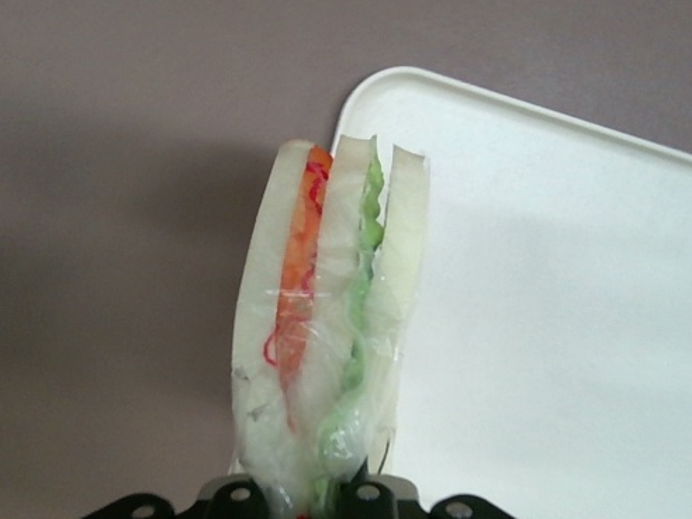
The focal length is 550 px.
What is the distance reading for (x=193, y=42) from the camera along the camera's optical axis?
0.956 ft

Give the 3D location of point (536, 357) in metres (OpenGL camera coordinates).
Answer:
(0.115, -0.059, -0.324)

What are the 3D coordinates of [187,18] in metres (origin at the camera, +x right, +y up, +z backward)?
(-0.082, 0.125, -0.289)

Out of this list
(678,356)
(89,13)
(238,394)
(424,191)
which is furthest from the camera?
(678,356)

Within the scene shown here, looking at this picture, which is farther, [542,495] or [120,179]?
[542,495]

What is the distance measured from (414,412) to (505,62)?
207 millimetres

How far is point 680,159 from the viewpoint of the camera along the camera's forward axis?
0.994 ft

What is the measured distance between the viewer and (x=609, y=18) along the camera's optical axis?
0.290 meters

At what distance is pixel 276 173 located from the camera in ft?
0.580

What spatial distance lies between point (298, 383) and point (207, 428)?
0.229 m

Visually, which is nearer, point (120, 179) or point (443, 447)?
point (120, 179)

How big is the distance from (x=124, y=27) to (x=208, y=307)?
0.156m

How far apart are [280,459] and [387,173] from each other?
194 millimetres

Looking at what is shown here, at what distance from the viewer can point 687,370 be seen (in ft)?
1.076

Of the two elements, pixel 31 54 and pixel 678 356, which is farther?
pixel 678 356

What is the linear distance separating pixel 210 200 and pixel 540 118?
0.188 m

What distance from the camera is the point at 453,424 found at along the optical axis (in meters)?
0.331

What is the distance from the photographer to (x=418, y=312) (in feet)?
1.036

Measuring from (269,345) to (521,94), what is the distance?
22.6cm

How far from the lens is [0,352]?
324 mm

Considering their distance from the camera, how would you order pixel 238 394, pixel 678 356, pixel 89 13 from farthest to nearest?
pixel 678 356 > pixel 89 13 > pixel 238 394

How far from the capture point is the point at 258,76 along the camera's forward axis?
29.5 centimetres

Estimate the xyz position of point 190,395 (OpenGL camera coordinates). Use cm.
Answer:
(-9.4, -8.3, -33.0)
